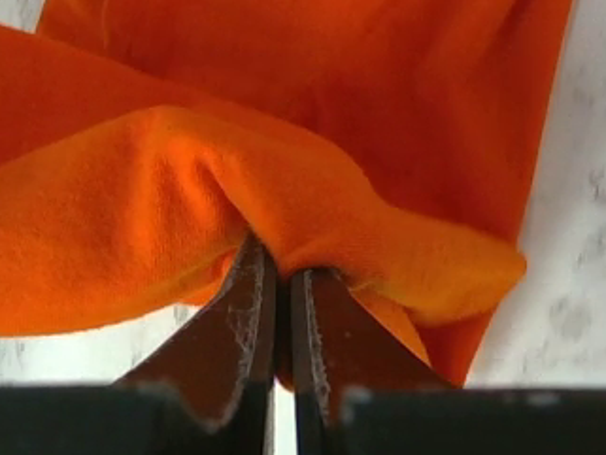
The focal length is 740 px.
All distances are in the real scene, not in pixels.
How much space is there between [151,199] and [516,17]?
12.8 cm

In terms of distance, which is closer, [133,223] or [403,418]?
[403,418]

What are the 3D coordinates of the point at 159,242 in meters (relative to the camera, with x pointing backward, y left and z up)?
(-0.149, 0.029, -0.003)

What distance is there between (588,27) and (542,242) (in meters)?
0.067

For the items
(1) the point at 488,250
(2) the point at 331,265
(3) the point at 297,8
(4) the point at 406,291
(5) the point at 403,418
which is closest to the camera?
(5) the point at 403,418

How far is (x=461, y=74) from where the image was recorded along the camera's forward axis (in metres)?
0.221

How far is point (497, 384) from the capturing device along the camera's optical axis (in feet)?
0.807

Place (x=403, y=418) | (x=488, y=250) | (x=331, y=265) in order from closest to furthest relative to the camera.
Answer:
(x=403, y=418)
(x=331, y=265)
(x=488, y=250)

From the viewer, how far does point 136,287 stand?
151mm

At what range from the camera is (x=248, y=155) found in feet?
0.459

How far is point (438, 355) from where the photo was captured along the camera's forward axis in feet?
0.769

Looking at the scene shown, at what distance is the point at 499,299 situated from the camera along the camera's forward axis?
223 millimetres

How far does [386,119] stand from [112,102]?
8.7 cm

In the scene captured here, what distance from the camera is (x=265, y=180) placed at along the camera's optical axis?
138 millimetres

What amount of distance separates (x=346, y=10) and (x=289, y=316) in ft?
0.478

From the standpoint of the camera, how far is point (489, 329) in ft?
0.799

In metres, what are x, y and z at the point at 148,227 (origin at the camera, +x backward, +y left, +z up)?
(-0.149, 0.031, 0.000)

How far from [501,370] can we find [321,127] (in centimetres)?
9.8

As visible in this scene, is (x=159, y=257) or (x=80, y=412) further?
(x=159, y=257)

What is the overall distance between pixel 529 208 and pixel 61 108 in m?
0.141

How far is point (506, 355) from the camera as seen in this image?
0.243m

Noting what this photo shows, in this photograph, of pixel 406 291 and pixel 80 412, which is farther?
pixel 406 291

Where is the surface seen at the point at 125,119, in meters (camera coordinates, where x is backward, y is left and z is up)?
(-0.156, 0.038, 0.023)
